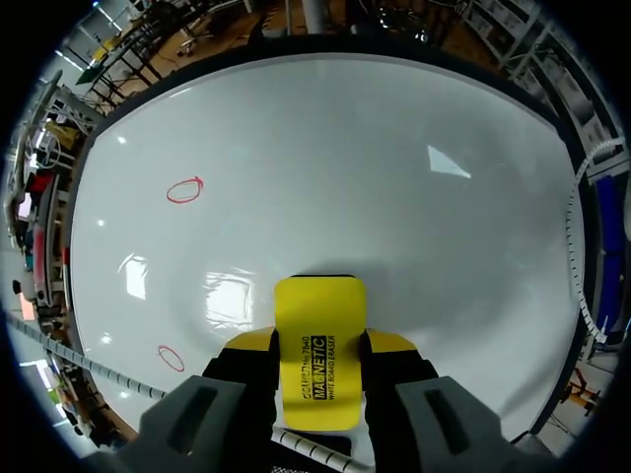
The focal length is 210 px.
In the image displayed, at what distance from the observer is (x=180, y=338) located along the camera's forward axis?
0.138 metres

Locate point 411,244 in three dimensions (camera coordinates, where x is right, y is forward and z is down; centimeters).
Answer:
(6.1, 12.9, 0.2)

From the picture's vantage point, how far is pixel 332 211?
135mm

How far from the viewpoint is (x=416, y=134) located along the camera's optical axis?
0.442 ft

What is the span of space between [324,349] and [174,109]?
0.279 m

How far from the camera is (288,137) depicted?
0.468ft

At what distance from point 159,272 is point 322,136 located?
181 mm

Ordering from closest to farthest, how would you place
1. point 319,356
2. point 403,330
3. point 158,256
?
point 319,356 → point 403,330 → point 158,256

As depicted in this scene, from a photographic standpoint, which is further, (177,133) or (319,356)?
(177,133)

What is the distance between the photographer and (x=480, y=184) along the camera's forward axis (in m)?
0.127

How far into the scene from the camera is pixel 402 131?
136 millimetres

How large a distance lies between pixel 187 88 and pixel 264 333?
0.279 m

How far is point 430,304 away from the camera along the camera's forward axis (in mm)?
125

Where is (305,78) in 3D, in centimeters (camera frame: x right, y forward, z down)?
(-1.4, 14.7, -14.9)

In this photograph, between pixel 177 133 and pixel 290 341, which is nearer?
pixel 290 341

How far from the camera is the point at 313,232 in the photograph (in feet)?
0.444

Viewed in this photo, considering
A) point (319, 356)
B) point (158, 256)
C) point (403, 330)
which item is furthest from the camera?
point (158, 256)

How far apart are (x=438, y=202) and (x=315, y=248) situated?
0.093m

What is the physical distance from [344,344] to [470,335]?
11.1 cm

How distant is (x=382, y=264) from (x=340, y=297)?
4.6cm

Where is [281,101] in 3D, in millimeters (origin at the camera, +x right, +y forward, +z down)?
(-33, 147, -120)

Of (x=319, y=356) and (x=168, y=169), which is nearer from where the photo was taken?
(x=319, y=356)

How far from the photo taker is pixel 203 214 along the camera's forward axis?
0.144 m
